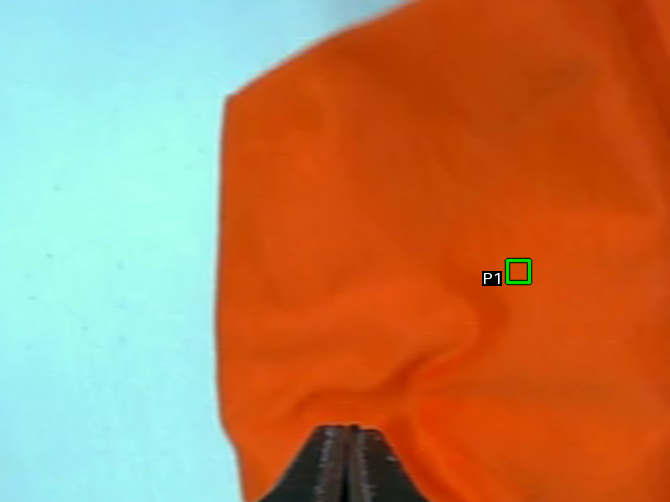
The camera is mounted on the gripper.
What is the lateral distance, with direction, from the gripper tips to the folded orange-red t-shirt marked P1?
Right: 54 mm
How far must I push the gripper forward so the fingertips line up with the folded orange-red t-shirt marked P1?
About 103 mm
